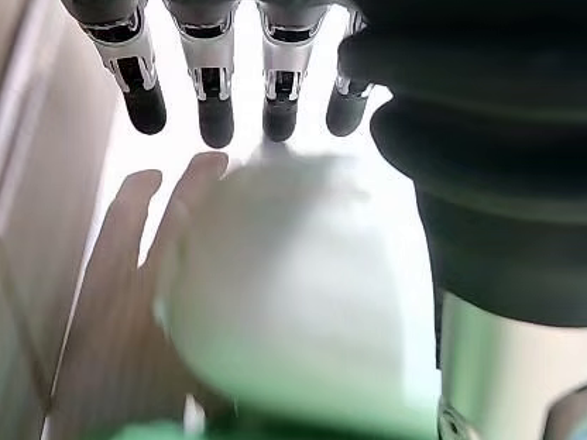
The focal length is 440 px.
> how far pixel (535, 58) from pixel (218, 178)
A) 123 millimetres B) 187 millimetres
A) 123 millimetres
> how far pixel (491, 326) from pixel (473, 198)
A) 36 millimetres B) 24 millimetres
B) 24 millimetres
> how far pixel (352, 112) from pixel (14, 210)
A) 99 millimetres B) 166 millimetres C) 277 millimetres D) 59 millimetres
A) 99 millimetres
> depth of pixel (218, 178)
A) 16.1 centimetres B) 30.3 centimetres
A) 16.1 centimetres
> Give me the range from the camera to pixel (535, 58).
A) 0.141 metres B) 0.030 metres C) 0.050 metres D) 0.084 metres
C) 0.050 metres
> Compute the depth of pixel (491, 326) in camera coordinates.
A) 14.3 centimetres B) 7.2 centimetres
B) 7.2 centimetres
